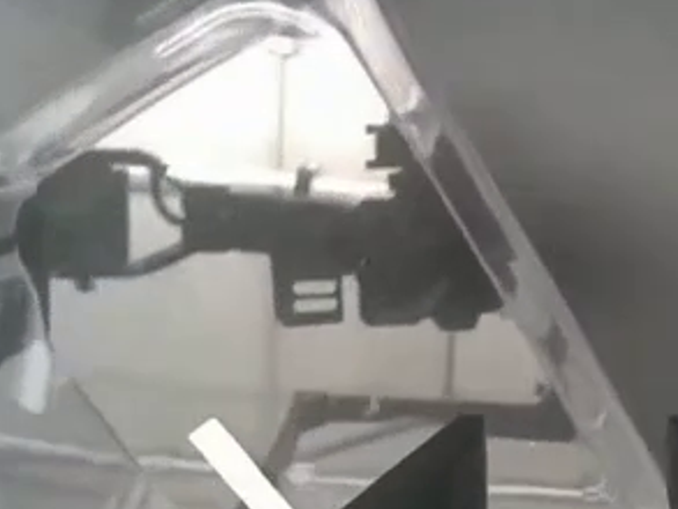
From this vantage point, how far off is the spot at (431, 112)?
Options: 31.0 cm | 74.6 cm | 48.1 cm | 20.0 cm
20.0 cm

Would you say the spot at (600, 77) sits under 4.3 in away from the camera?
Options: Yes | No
No

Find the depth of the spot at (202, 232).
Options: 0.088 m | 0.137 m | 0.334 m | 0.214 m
0.214 m

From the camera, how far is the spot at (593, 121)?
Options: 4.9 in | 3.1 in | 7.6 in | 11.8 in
7.6 in

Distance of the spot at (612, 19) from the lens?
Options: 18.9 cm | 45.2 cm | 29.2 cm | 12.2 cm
18.9 cm

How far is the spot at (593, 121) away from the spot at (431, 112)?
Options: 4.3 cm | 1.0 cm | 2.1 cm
4.3 cm

